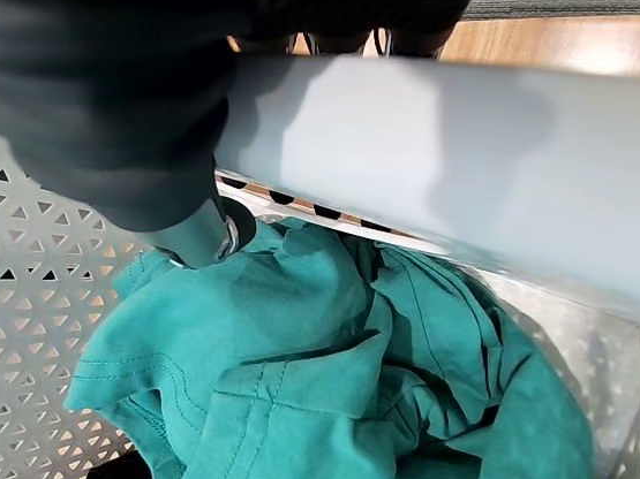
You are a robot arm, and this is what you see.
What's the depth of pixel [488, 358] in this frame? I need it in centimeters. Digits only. 14.2
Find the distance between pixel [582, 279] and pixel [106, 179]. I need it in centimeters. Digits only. 8.1
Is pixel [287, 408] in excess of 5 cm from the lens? Yes
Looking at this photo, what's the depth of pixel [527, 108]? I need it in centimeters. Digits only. 5.8
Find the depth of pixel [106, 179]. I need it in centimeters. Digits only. 5.9
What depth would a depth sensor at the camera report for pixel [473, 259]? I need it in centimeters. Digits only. 7.4
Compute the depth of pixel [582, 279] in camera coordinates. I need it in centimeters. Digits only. 6.2
